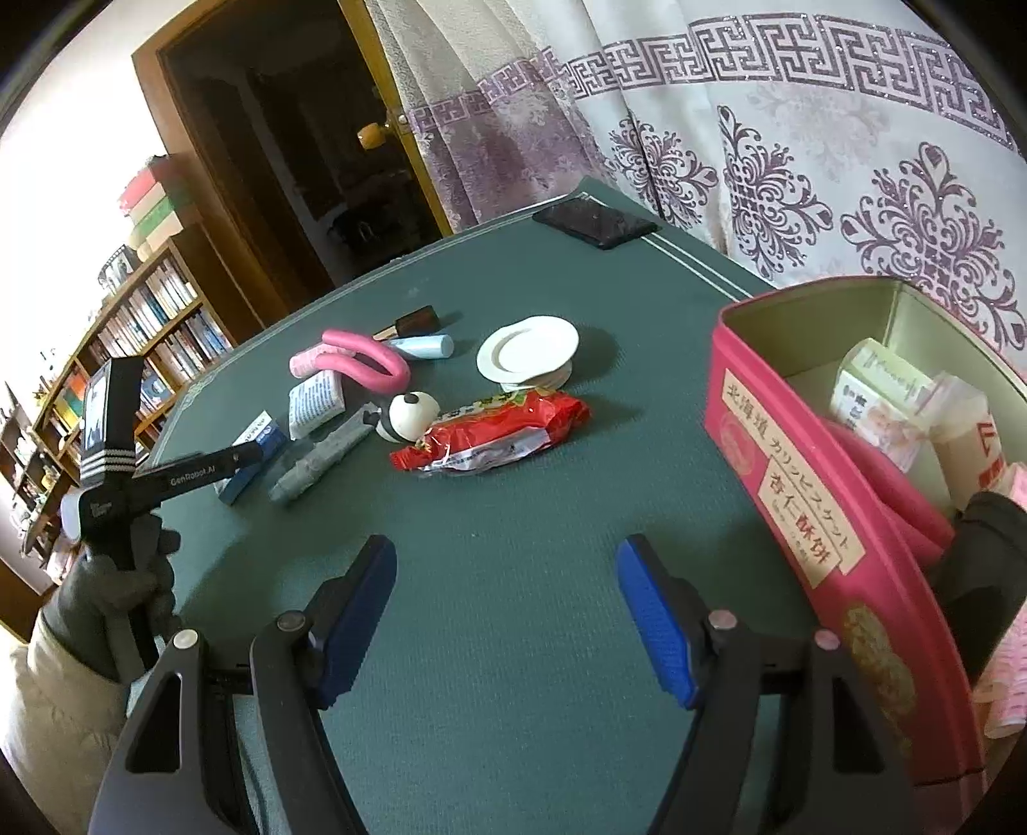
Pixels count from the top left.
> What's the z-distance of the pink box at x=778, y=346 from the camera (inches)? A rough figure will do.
7
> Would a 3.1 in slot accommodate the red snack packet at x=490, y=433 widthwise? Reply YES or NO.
YES
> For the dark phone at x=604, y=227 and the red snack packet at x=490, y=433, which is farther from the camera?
dark phone
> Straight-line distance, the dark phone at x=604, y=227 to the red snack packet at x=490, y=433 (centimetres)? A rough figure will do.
31
